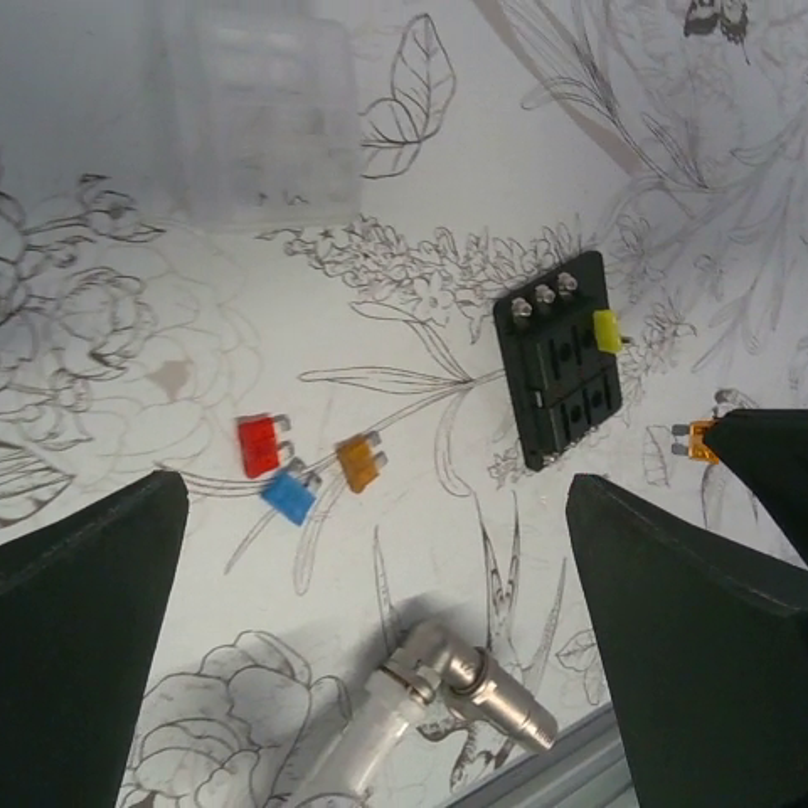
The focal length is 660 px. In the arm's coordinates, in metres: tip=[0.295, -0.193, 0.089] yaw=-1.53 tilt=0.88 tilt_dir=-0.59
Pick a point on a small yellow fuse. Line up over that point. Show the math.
Small yellow fuse: pixel (357, 455)
Spot straight below the gripper: (214, 418)
Error right in the image ~ 0.054 m
Error up in the image ~ -0.020 m
Image right, in the arm's axes = (cos(yaw), sin(yaw)) = (cos(-1.53), sin(-1.53)) = (0.041, -0.999)
Image up, in the arm's axes = (-sin(yaw), cos(yaw)) = (0.999, 0.041)
Move = error right * image right + error up * image up = 0.054 * (0.041, -0.999) + (-0.020) * (0.999, 0.041) = (-0.018, -0.055) m
Target = tip + move = (0.295, -0.193) + (-0.018, -0.055) = (0.277, -0.248) m
Distance to move = sqrt((-0.018)**2 + (-0.055)**2) = 0.058 m
Lined up already (within 0.02 m)? 0.058 >= 0.02, so no
